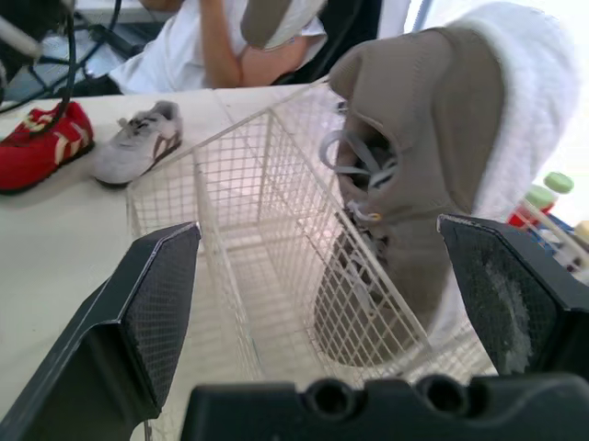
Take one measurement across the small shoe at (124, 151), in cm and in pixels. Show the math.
Actual size: about 15.6 cm
Opposite edges: (94, 176), (179, 109)
Apparent size = sqrt((179 - 94)^2 + (176 - 109)^2) = 108 px
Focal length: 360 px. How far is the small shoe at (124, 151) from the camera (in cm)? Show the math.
Depth = focal length * actual size / apparent size = 360 * 15.6 / 108 = 52.0 cm
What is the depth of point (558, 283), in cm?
6.2
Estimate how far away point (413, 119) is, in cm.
15.0
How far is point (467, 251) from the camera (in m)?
0.088
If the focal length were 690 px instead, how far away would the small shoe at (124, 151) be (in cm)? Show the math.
Depth = focal length * actual size / apparent size = 690 * 15.6 / 108 = 99.7 cm
